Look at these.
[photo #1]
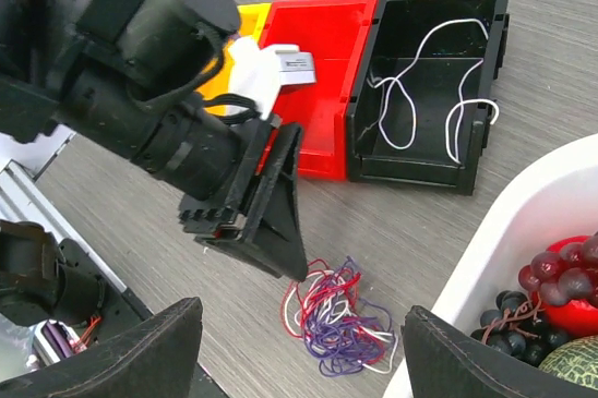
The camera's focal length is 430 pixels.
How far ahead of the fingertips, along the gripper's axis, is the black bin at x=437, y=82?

Estimated 14.0 inches.

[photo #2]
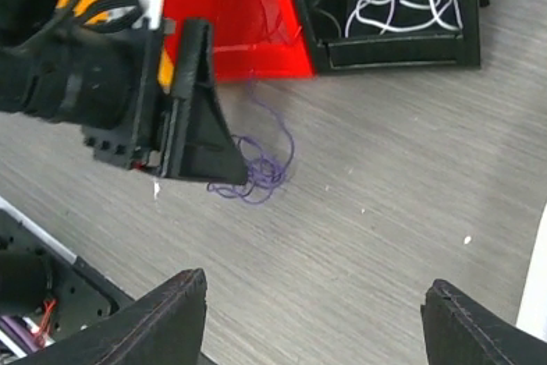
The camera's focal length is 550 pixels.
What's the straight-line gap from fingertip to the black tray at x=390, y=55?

The fingertips are 10.4 inches from the black tray at x=390, y=55.

